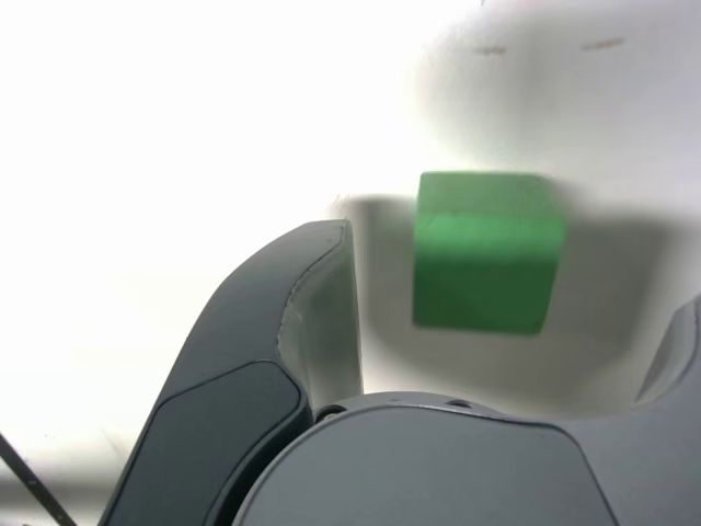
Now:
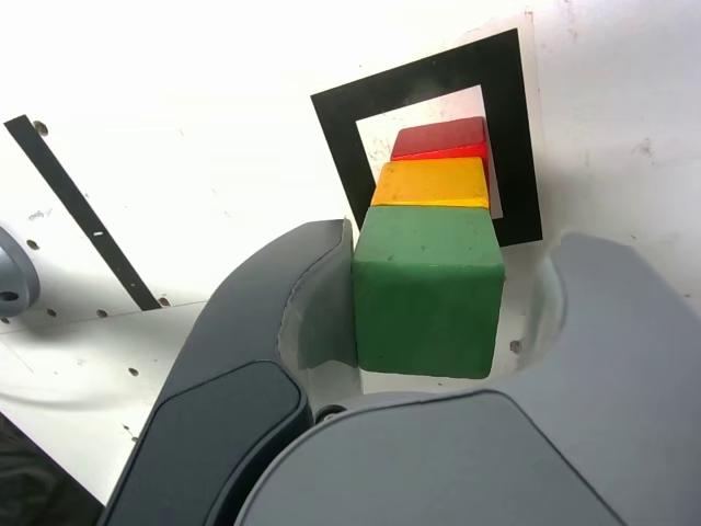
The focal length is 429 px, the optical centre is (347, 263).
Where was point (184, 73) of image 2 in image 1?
[122, 421]
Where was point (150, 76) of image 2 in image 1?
[94, 415]
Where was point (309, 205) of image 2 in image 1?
hidden
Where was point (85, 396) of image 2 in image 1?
out of view
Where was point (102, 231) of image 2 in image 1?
[37, 482]
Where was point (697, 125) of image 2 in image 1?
out of view
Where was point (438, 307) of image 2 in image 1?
moved
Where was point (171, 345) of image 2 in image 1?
out of view
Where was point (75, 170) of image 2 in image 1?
[18, 444]
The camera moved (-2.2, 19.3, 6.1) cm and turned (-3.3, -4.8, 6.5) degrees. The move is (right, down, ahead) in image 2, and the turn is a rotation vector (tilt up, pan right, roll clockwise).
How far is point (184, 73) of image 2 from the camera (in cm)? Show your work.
In image 1: (122, 421)
Lens distortion: small
Corrected for the turn = (122, 421) rotated by (3.3, 4.8, -6.5) degrees = (186, 409)
Parallax in y = 409 - 73 = 336 px
Pixels from centre = 409 - 263 = 146 px
Depth = (focal length × move down - pixels from centre × move ahead) / parallax = (429 × 19.3 - 146 × 6.1) / 336 = (8279.7 - 890.6) / 336 = 7389.1 / 336 = 22.0 cm
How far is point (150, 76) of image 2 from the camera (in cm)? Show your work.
In image 1: (94, 415)
Lens distortion: small
Corrected for the turn = (94, 415) rotated by (3.3, 4.8, -6.5) degrees = (161, 406)
Parallax in y = 406 - 76 = 330 px
Pixels from centre = 406 - 263 = 143 px
Depth = (focal length × move down - pixels from centre × move ahead) / parallax = (429 × 19.3 - 143 × 6.1) / 330 = (8279.7 - 872.3) / 330 = 7407.4 / 330 = 22.4 cm
